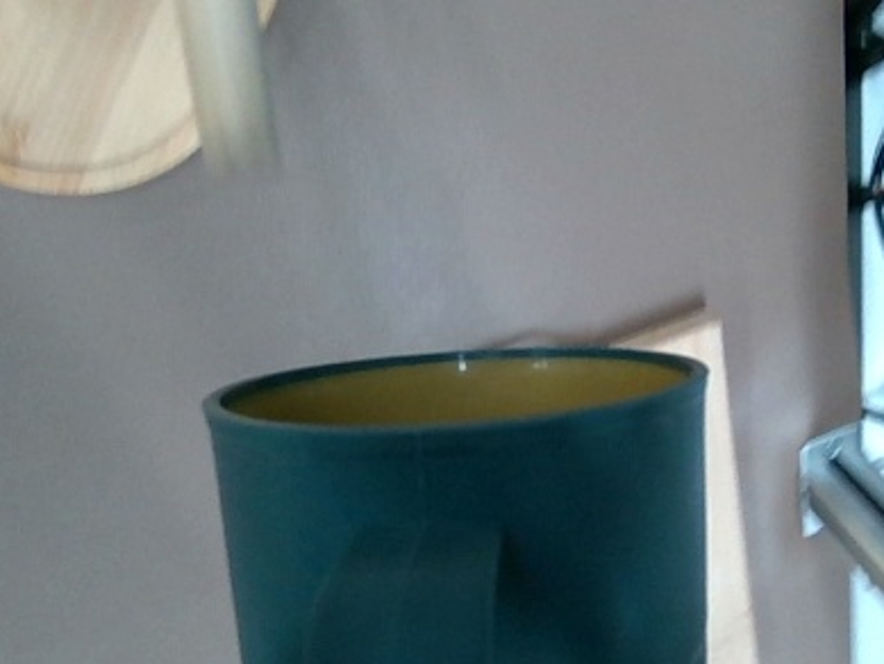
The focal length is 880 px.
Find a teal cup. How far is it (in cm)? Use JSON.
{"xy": [466, 535], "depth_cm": 10.7}
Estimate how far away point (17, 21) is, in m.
0.297
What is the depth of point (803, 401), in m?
0.523
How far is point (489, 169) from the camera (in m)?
0.388
